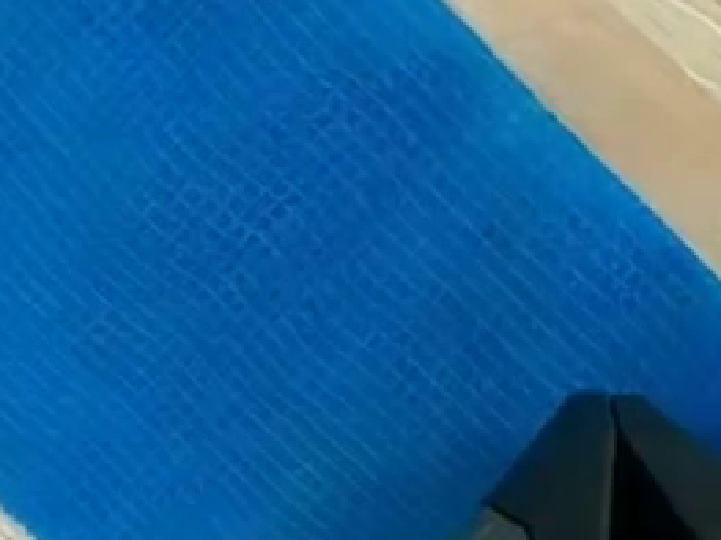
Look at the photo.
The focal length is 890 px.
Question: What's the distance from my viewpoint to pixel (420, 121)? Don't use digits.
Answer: twelve centimetres

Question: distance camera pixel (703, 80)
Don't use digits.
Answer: eleven centimetres

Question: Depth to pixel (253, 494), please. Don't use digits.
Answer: thirteen centimetres

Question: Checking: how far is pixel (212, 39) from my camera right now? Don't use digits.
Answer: twelve centimetres

